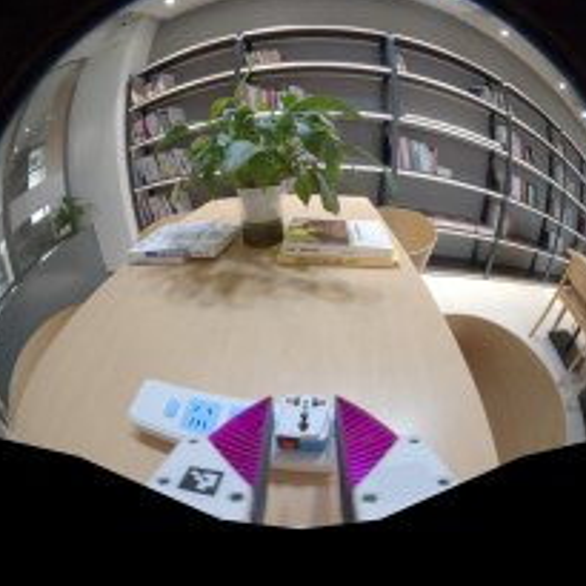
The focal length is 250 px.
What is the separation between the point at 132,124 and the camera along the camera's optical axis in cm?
145.7

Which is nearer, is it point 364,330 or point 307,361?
point 307,361

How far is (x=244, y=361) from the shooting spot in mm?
273

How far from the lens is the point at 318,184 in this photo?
0.399 m

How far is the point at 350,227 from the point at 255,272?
223 mm

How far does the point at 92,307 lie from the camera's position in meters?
0.380

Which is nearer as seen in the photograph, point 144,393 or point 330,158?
point 144,393

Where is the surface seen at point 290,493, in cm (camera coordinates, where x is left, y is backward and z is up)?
(0.4, -15.0, -15.7)

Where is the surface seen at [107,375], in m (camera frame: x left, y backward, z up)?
(0.246, -0.245, -0.106)

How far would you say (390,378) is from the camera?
9.49 inches

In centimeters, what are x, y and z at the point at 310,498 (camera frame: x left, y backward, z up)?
(-1.2, -14.5, -16.0)

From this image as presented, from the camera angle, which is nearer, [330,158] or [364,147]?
[330,158]

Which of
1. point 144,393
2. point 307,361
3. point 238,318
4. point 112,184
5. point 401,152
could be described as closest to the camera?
point 144,393

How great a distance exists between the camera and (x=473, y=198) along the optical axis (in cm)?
170.8

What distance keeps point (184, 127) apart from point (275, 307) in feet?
1.268

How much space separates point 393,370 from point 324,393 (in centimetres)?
8.2

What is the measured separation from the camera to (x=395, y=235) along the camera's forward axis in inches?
35.97

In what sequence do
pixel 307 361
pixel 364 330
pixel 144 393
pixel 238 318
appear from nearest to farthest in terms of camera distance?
pixel 144 393
pixel 307 361
pixel 364 330
pixel 238 318

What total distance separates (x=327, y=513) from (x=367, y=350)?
0.617ft

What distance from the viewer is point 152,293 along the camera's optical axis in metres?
0.405

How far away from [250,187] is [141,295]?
301mm

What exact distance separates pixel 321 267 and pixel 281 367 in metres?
0.232

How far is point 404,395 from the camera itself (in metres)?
0.221
